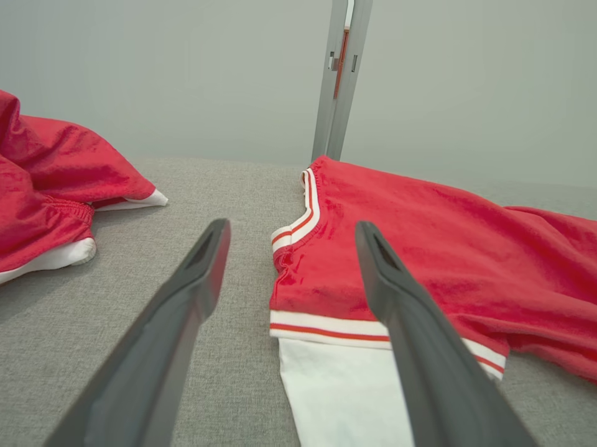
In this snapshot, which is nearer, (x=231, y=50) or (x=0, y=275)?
(x=0, y=275)

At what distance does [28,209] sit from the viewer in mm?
200

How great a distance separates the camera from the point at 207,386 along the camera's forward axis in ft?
0.59

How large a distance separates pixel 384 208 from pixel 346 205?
3.9cm

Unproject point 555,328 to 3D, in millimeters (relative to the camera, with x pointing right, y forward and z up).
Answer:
(176, 212, -72)

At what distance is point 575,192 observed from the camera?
1.672 feet

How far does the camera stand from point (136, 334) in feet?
0.21

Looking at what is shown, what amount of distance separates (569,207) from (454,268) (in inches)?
12.99

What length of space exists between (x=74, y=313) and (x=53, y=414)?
0.07 meters

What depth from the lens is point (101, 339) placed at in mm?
193

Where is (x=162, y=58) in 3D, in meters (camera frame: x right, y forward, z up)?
(-0.287, 0.608, 0.351)

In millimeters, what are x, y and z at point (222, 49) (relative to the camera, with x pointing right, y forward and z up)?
(-160, 614, 368)

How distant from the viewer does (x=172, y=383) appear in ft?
0.21

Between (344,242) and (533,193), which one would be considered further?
(533,193)

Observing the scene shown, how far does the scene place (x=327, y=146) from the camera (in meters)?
0.77

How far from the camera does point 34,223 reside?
0.20m

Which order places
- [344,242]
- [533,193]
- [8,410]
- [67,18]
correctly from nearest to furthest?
1. [8,410]
2. [344,242]
3. [533,193]
4. [67,18]

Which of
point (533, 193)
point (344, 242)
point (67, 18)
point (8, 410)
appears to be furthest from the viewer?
point (67, 18)

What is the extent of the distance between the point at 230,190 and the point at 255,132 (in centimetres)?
40.8

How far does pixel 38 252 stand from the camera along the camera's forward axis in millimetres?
198

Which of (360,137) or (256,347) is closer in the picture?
(256,347)

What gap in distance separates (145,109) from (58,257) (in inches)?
21.88

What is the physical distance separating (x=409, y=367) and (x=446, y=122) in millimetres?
827
